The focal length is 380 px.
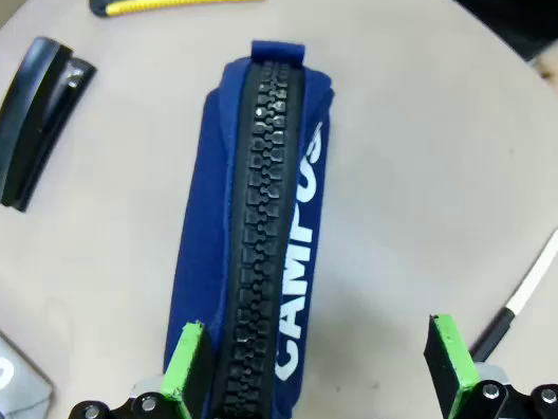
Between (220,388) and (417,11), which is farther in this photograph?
(417,11)

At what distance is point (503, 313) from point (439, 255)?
0.071 m

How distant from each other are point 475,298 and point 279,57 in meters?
0.211

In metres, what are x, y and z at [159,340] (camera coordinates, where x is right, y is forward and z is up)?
(-0.078, 0.231, -0.083)

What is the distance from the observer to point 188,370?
0.105 meters

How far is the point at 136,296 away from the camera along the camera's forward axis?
9.20 inches

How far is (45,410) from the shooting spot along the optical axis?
0.208 meters

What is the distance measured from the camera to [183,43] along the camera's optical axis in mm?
263

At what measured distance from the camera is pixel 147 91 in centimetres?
25.5

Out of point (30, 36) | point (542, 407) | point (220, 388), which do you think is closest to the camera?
point (542, 407)

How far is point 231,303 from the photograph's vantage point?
0.513ft

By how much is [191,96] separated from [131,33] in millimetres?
78

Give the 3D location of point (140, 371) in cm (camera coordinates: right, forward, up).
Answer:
(-9.2, 22.6, -10.5)

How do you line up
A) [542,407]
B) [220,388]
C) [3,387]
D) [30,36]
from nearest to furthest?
1. [542,407]
2. [220,388]
3. [3,387]
4. [30,36]

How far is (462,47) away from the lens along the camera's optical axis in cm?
28.3

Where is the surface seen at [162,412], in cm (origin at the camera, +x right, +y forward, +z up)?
(-3.0, 8.6, -5.1)

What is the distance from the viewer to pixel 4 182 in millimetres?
206

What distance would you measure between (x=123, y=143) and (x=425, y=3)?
0.890ft

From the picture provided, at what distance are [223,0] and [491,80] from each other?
22.9 cm

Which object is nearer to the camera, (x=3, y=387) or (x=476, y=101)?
(x=3, y=387)

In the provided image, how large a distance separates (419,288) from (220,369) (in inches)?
6.10

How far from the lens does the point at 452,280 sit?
251 mm
